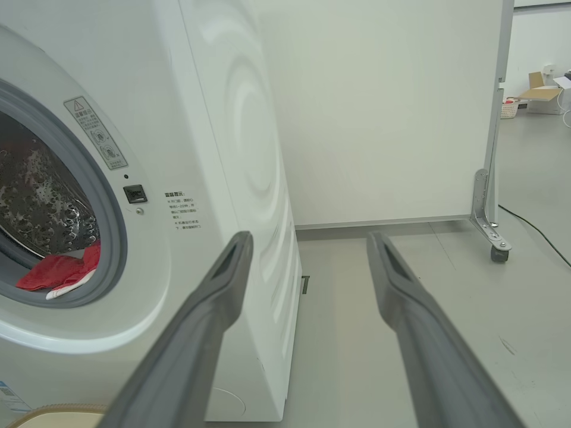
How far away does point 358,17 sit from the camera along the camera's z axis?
0.757 meters

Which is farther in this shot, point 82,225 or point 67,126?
point 82,225

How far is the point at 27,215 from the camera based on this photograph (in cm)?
54.4

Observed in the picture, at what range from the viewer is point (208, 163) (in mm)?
315

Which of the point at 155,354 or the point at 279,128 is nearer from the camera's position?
the point at 155,354

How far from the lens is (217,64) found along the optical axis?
361 mm

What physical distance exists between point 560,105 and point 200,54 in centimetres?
338.6

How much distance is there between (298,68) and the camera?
0.825 metres

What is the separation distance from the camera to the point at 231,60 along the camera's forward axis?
0.416m

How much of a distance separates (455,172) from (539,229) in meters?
0.377

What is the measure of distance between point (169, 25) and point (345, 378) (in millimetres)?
639

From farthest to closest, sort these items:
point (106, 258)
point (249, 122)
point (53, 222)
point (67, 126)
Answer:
point (53, 222) > point (249, 122) > point (106, 258) > point (67, 126)

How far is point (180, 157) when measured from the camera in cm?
29.8

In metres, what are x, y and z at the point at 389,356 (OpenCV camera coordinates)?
(0.227, 0.313, 0.609)

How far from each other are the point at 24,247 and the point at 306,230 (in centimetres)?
85.7

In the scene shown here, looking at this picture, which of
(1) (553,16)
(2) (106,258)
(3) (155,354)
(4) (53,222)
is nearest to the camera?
(3) (155,354)

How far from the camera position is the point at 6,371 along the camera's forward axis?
504mm

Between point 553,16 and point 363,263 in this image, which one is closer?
point 363,263

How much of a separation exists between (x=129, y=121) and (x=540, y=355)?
2.649ft

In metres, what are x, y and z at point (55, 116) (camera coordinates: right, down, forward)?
(-0.245, -0.104, 0.319)

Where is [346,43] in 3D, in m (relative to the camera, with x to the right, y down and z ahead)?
(0.158, -0.447, 0.785)

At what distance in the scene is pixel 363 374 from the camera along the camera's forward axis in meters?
0.580

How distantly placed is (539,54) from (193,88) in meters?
3.696
